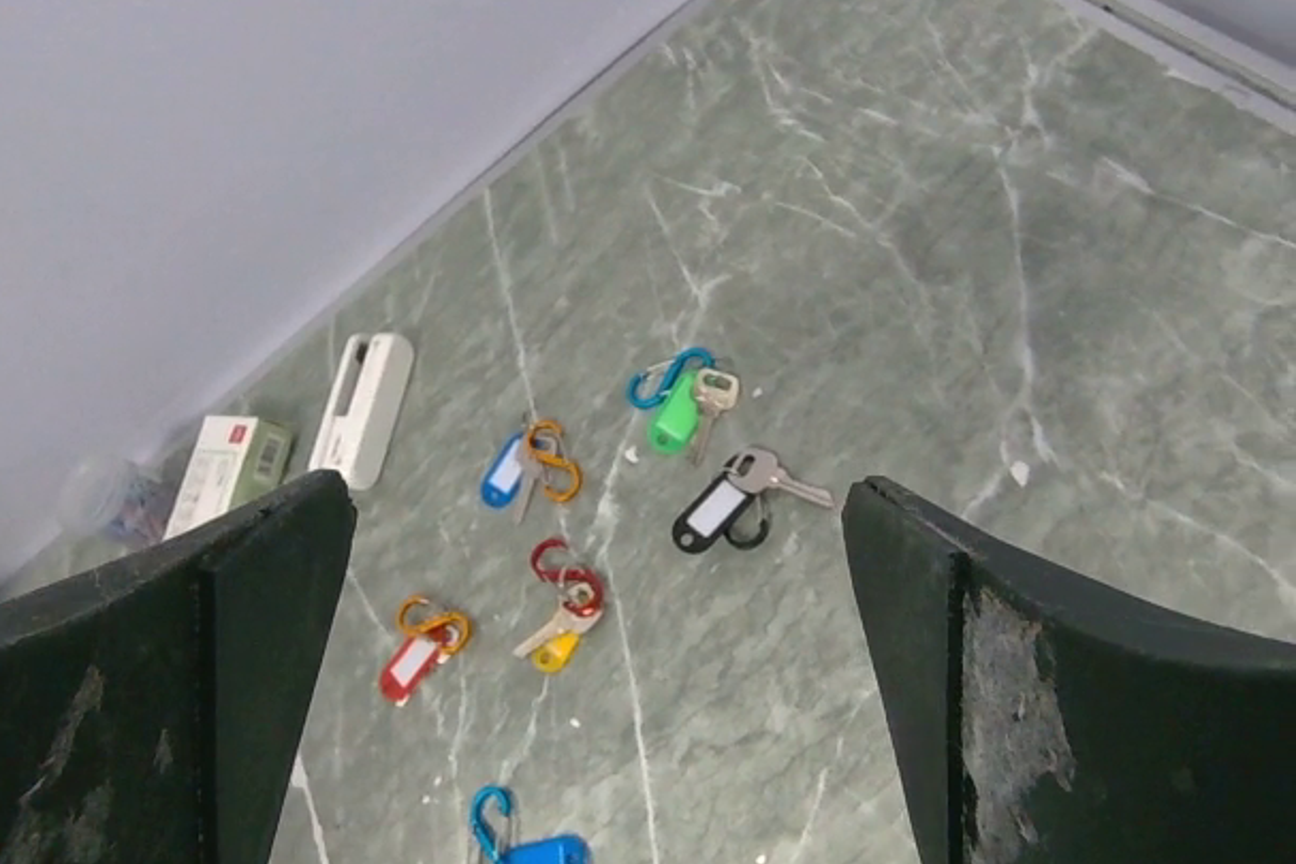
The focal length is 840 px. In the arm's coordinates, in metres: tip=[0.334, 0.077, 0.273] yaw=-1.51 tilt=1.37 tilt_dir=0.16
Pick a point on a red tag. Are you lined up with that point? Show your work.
Red tag: pixel (415, 662)
Going straight down, the gripper lands at: (901, 680)
Gap right in the picture ≈ -0.257 m
Gap up in the picture ≈ 0.024 m
Picture right, in the arm's axes = (cos(yaw), sin(yaw)) = (cos(-1.51), sin(-1.51)) = (0.061, -0.998)
Picture up, in the arm's axes = (-sin(yaw), cos(yaw)) = (0.998, 0.061)
Move = gap right × picture right + gap up × picture up = -0.257 × (0.061, -0.998) + 0.024 × (0.998, 0.061) = (0.008, 0.258) m
New position = tip + move = (0.334, 0.077) + (0.008, 0.258) = (0.342, 0.335) m
Distance to move = √(0.008² + 0.258²) = 0.258 m
Lined up (within 0.02 m)? 0.258 ≥ 0.02, so no
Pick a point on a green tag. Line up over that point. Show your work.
Green tag: pixel (675, 414)
Going straight down, the gripper lands at: (901, 680)
Gap right in the picture ≈ -0.097 m
Gap up in the picture ≈ 0.142 m
Picture right, in the arm's axes = (cos(yaw), sin(yaw)) = (cos(-1.51), sin(-1.51)) = (0.061, -0.998)
Picture up, in the arm's axes = (-sin(yaw), cos(yaw)) = (0.998, 0.061)
Move = gap right × picture right + gap up × picture up = -0.097 × (0.061, -0.998) + 0.142 × (0.998, 0.061) = (0.136, 0.105) m
New position = tip + move = (0.334, 0.077) + (0.136, 0.105) = (0.470, 0.182) m
Distance to move = √(0.136² + 0.105²) = 0.172 m
Lined up before moving (within 0.02 m)? 0.172 ≥ 0.02, so no
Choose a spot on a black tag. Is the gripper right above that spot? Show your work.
Black tag: pixel (714, 510)
Going straight down, the gripper lands at: (901, 680)
Gap right in the picture ≈ -0.076 m
Gap up in the picture ≈ 0.084 m
Picture right, in the arm's axes = (cos(yaw), sin(yaw)) = (cos(-1.51), sin(-1.51)) = (0.061, -0.998)
Picture up, in the arm's axes = (-sin(yaw), cos(yaw)) = (0.998, 0.061)
Move = gap right × picture right + gap up × picture up = -0.076 × (0.061, -0.998) + 0.084 × (0.998, 0.061) = (0.079, 0.081) m
New position = tip + move = (0.334, 0.077) + (0.079, 0.081) = (0.413, 0.158) m
Distance to move = √(0.079² + 0.081²) = 0.113 m
Lined up (within 0.02 m)? 0.113 ≥ 0.02, so no
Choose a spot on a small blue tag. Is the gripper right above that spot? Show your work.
Small blue tag: pixel (502, 470)
Going straight down, the gripper lands at: (901, 680)
Gap right in the picture ≈ -0.208 m
Gap up in the picture ≈ 0.129 m
Picture right, in the arm's axes = (cos(yaw), sin(yaw)) = (cos(-1.51), sin(-1.51)) = (0.061, -0.998)
Picture up, in the arm's axes = (-sin(yaw), cos(yaw)) = (0.998, 0.061)
Move = gap right × picture right + gap up × picture up = -0.208 × (0.061, -0.998) + 0.129 × (0.998, 0.061) = (0.116, 0.215) m
New position = tip + move = (0.334, 0.077) + (0.116, 0.215) = (0.450, 0.292) m
Distance to move = √(0.116² + 0.215²) = 0.244 m
Lined up (within 0.02 m)? 0.244 ≥ 0.02, so no
